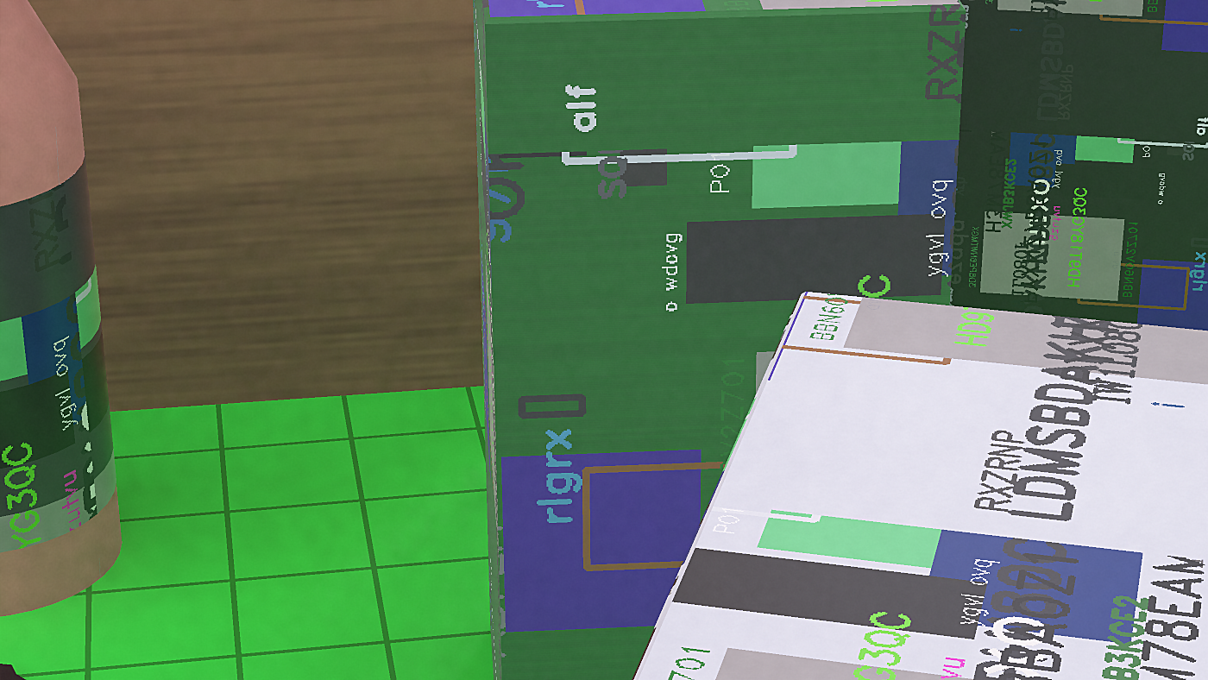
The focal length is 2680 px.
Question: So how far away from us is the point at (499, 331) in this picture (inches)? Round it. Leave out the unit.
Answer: 16

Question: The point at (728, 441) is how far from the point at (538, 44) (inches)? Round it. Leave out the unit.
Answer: 3

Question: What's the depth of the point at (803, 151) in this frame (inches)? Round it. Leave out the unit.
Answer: 16

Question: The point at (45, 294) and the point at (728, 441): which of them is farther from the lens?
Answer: point at (45, 294)

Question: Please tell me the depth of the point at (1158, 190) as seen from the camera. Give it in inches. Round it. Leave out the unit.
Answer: 23

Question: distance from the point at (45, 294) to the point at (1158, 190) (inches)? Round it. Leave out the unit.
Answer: 9

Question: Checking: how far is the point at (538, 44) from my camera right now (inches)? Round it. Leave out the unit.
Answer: 15

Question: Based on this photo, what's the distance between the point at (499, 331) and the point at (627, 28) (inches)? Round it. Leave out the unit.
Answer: 2

